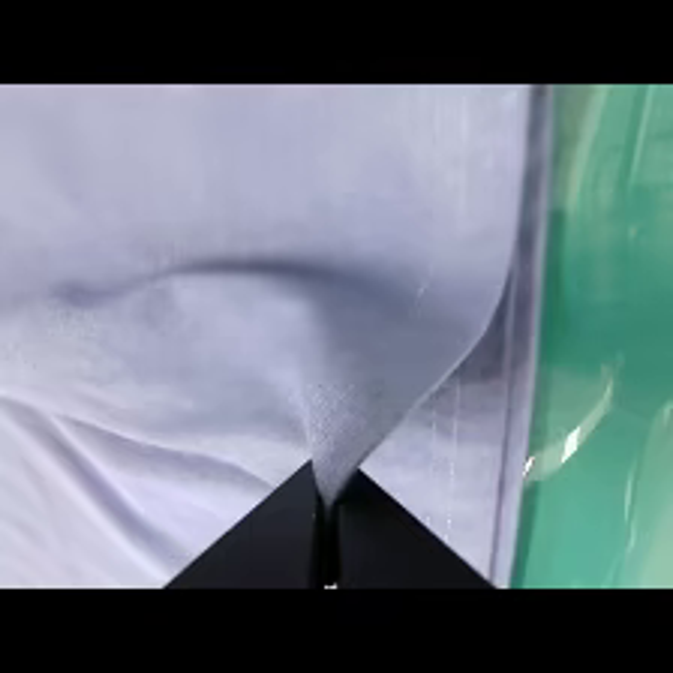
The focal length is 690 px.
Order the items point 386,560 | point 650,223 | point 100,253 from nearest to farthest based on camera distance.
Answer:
point 386,560 < point 650,223 < point 100,253

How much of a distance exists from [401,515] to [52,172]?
176 mm

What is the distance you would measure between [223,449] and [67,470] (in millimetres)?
82

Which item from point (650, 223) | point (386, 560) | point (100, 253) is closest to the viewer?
point (386, 560)

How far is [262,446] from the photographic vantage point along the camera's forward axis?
24.7 cm

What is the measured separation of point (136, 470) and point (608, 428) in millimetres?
174

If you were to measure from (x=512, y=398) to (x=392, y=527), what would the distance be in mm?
97

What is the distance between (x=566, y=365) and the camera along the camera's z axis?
199mm

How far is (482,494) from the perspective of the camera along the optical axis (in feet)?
0.737

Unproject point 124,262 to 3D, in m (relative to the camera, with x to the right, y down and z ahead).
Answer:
(-0.058, -0.039, 0.240)

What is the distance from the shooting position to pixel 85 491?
296 millimetres

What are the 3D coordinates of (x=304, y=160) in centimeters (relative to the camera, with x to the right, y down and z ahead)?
(0.4, -6.2, 20.0)

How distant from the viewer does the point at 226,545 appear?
0.386 ft

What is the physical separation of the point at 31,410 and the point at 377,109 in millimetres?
185

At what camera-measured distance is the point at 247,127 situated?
0.202 metres

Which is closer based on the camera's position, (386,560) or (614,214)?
(386,560)

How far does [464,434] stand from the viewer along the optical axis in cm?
21.7

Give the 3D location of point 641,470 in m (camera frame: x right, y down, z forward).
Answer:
(0.104, 0.029, 0.205)

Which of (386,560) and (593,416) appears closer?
(386,560)

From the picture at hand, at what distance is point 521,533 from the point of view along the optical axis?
0.747ft

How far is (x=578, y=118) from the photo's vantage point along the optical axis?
171 millimetres

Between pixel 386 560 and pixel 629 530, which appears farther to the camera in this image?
pixel 629 530
